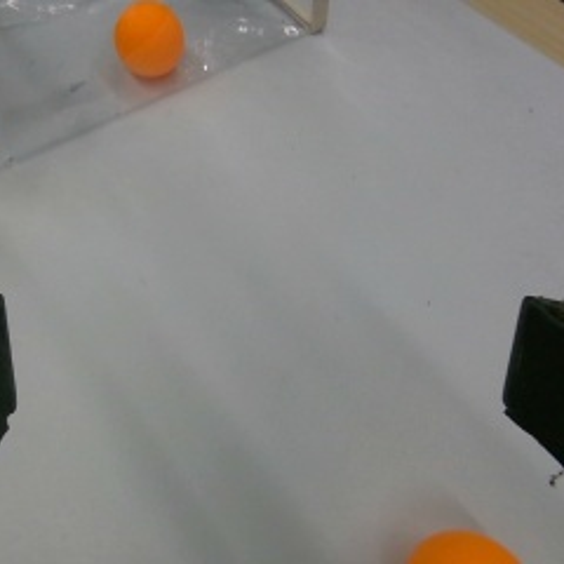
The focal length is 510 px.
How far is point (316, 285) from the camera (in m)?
0.240
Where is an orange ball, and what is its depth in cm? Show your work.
Pixel: (149, 36)
Opposite edges: (116, 39), (184, 39)
Span in pixels = 184 - 116 = 68 px
Actual span ≈ 3.9 cm
Distance = focal length * actual span / span in pixels = 510 * 3.9 / 68 = 29.2 cm
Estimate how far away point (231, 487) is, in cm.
19.5
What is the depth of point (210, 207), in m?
0.261
